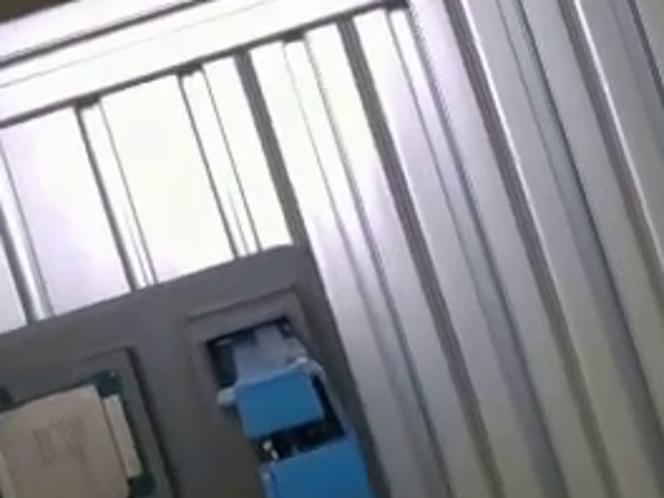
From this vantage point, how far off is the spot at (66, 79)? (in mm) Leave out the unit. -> 349
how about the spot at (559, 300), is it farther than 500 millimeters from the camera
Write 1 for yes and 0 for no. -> 0
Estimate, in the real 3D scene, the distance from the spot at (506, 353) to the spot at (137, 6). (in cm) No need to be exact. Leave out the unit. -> 18
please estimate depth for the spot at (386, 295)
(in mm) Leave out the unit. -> 361
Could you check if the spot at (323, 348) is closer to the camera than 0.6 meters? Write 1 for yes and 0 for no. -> 1
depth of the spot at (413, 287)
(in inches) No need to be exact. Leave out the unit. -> 14
